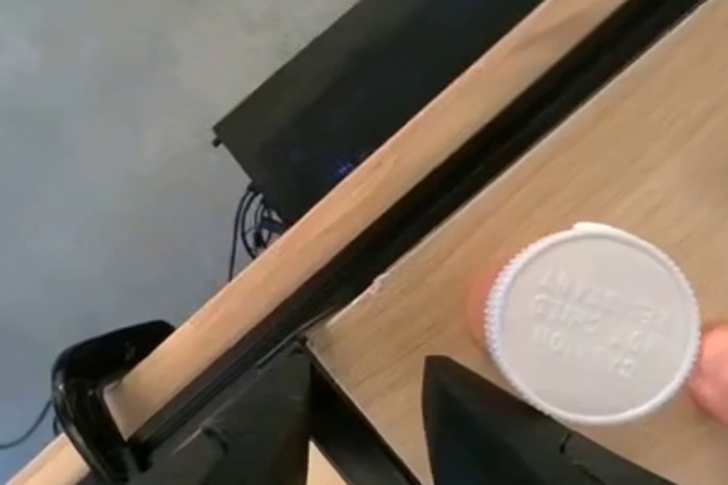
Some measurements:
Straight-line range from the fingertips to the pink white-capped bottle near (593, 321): 4 cm.
